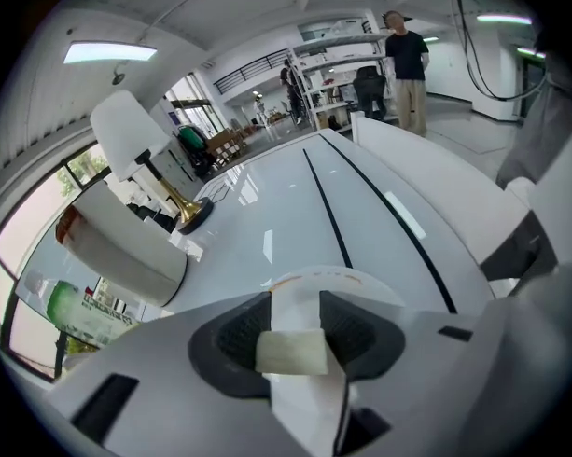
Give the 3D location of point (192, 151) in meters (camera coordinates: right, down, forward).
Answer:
(-2.329, -1.891, 2.870)

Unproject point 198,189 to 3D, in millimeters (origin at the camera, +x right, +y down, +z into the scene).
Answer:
(-1996, -869, 2855)

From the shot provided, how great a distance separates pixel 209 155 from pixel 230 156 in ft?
1.897

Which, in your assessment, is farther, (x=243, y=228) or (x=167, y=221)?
(x=167, y=221)

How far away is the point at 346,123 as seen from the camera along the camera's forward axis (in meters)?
2.025

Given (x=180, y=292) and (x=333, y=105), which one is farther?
(x=333, y=105)

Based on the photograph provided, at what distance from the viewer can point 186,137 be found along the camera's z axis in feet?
8.894

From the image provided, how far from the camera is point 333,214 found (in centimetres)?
17.4

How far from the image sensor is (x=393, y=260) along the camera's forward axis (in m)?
0.108

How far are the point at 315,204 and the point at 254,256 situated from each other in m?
0.114

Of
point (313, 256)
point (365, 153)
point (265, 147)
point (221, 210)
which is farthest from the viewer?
point (265, 147)

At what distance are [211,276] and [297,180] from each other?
0.228m

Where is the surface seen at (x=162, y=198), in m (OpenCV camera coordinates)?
(-2.419, -0.579, 2.235)

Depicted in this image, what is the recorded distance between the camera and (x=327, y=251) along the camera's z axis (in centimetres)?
14.5

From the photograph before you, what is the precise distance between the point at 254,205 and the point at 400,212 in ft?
0.784

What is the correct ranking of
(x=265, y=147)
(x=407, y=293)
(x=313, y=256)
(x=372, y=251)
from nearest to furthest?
(x=407, y=293) < (x=372, y=251) < (x=313, y=256) < (x=265, y=147)

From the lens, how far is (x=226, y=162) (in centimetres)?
360.3

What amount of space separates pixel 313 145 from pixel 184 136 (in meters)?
4.034

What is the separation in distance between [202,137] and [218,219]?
4349 mm

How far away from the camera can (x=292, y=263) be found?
154 mm

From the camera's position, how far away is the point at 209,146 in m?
3.218

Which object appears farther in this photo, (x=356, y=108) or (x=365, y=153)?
(x=356, y=108)

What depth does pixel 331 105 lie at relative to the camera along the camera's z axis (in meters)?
1.862
